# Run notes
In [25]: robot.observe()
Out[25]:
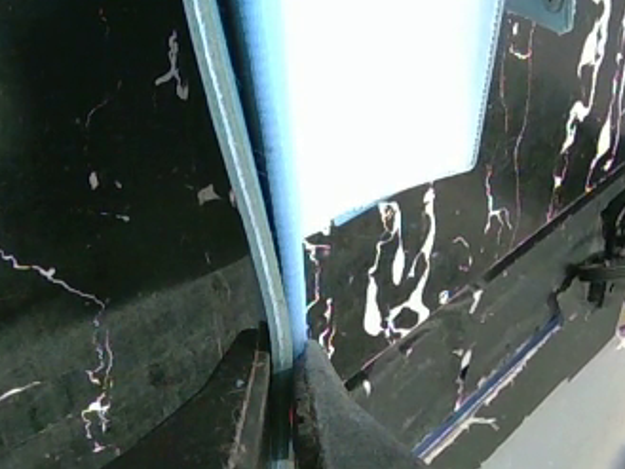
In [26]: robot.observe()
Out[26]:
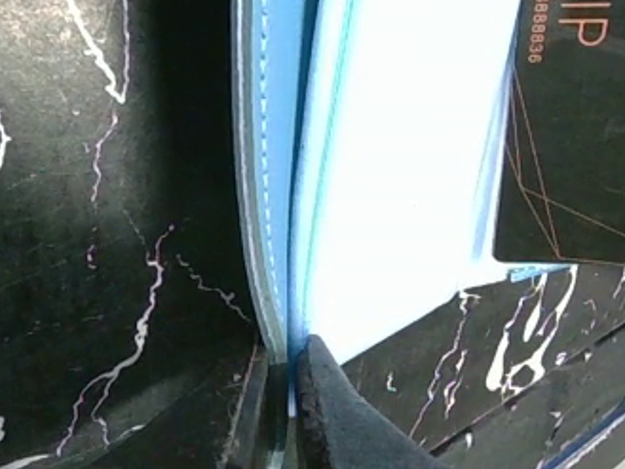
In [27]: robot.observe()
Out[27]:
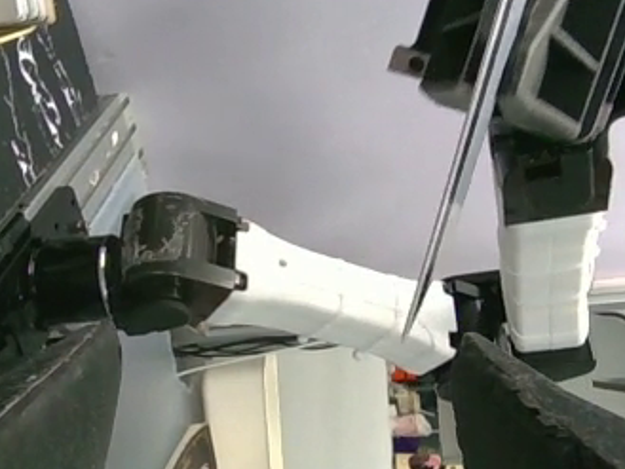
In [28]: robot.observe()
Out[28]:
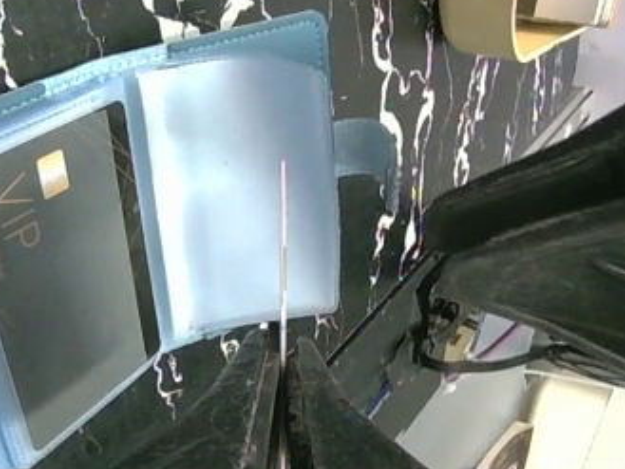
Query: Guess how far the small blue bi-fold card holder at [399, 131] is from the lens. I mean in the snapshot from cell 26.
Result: 134 mm.
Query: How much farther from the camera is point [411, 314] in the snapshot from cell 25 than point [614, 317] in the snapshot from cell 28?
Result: 98 mm.
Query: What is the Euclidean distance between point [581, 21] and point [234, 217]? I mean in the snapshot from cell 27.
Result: 306 mm.
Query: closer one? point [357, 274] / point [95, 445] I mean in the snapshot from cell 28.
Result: Point [95, 445].
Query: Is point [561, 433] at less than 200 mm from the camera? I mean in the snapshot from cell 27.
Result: Yes.
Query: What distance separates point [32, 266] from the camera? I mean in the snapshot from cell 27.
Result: 511 mm.
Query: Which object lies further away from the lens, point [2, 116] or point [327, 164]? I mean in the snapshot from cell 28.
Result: Point [327, 164].
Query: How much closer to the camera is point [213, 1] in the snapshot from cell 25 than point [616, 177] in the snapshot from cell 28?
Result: 90 mm.
